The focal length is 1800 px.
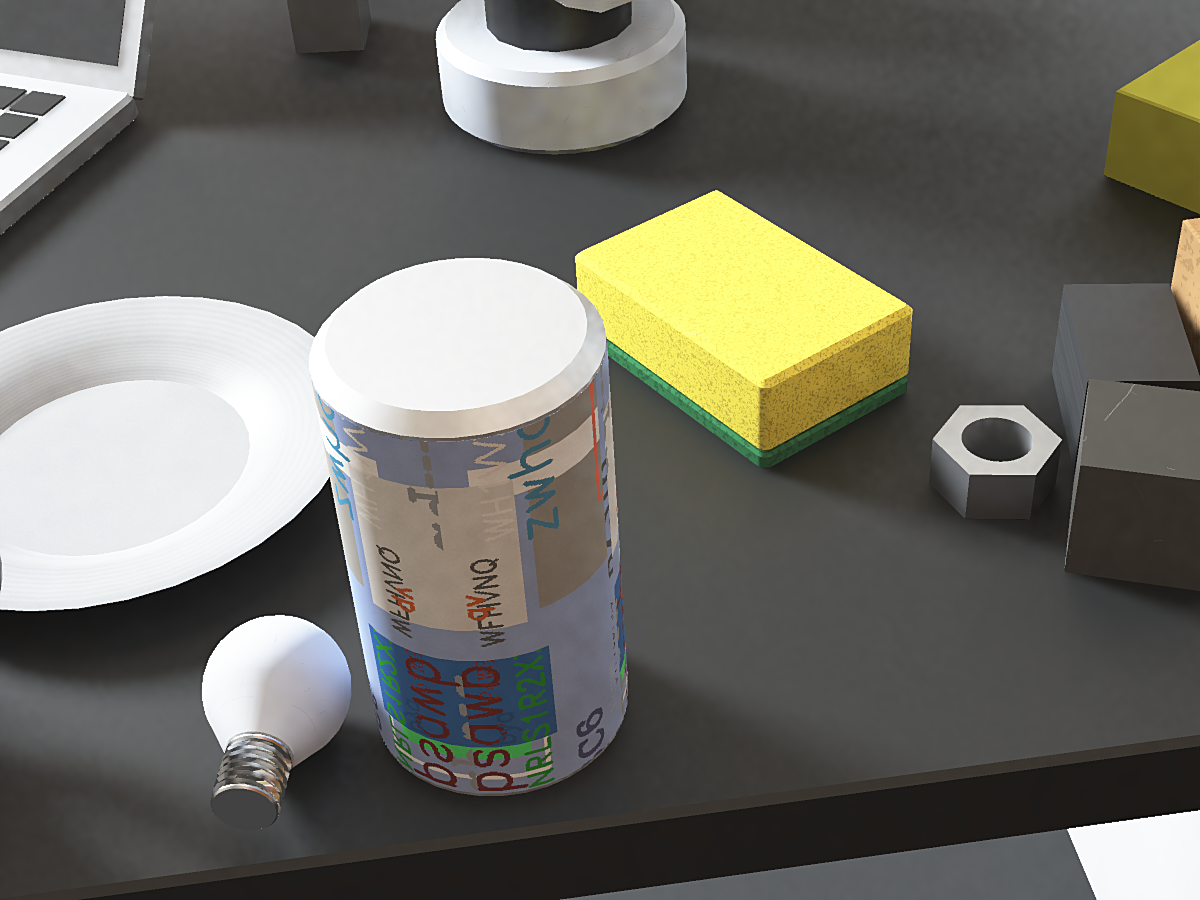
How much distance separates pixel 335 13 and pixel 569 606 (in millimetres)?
427

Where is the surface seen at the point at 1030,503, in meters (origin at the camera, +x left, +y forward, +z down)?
(-0.124, 0.515, 0.015)

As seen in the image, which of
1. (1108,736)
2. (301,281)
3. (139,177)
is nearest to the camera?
(1108,736)

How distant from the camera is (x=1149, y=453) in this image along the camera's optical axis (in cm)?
48.0

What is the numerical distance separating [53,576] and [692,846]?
0.196 metres

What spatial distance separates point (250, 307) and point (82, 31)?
0.205m

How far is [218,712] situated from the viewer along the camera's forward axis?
0.442 metres

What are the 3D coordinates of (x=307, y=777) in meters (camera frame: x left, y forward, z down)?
(0.075, 0.458, 0.084)

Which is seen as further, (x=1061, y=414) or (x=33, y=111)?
(x=33, y=111)

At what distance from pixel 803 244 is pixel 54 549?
250mm

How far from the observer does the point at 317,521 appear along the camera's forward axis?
535mm

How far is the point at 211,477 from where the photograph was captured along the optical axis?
1.796 feet

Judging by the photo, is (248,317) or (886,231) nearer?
(248,317)

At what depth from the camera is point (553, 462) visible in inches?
15.23

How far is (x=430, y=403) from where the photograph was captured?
1.233 ft

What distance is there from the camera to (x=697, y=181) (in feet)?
2.215

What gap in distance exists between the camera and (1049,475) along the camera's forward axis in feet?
1.711
